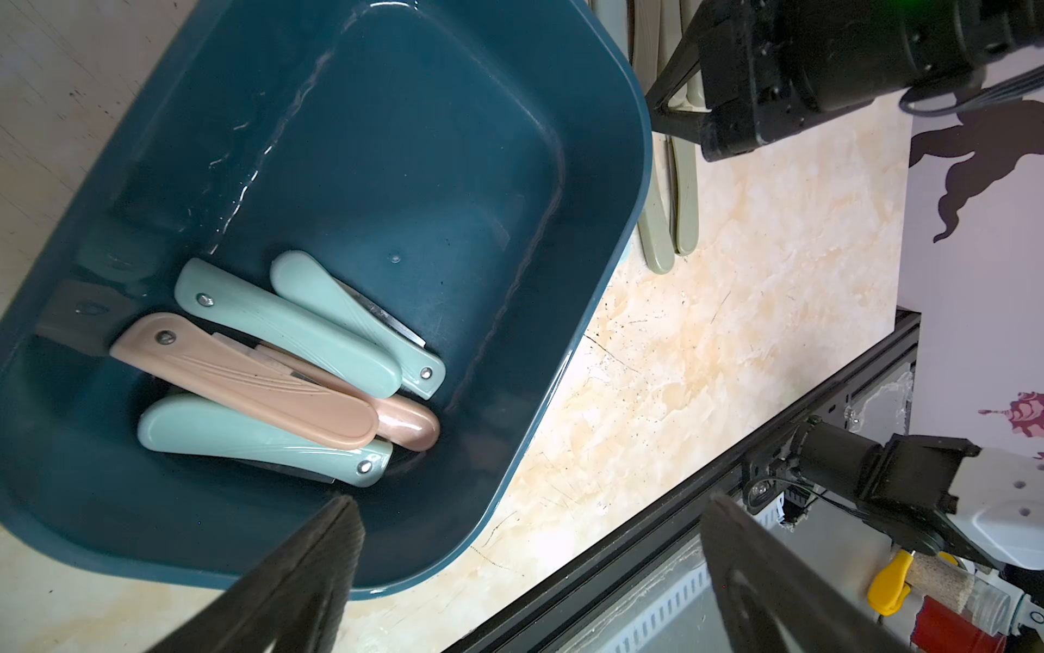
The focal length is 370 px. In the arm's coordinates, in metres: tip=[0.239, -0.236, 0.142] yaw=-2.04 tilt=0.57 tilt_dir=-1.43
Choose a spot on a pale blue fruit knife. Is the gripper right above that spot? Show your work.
Pale blue fruit knife: pixel (186, 425)
Spot straight below the gripper: (424, 386)
Offset right in the image ≈ -0.094 m
Offset up in the image ≈ 0.005 m (as if seen from straight overhead; perspective puts the point's pixel below the landing spot)
Image right, in the arm's axes = (cos(yaw), sin(yaw)) = (cos(-2.04), sin(-2.04)) = (-0.452, -0.892)
Image up, in the arm's axes = (-sin(yaw), cos(yaw)) = (0.892, -0.452)
Move = offset right × image right + offset up × image up = -0.094 × (-0.452, -0.892) + 0.005 × (0.892, -0.452) = (0.047, 0.082) m
Goal = tip + move = (0.239, -0.236) + (0.047, 0.082) = (0.286, -0.154) m
Length of the move = √(0.047² + 0.082²) = 0.095 m
Lined up (within 0.02 m)? 0.095 ≥ 0.02, so no
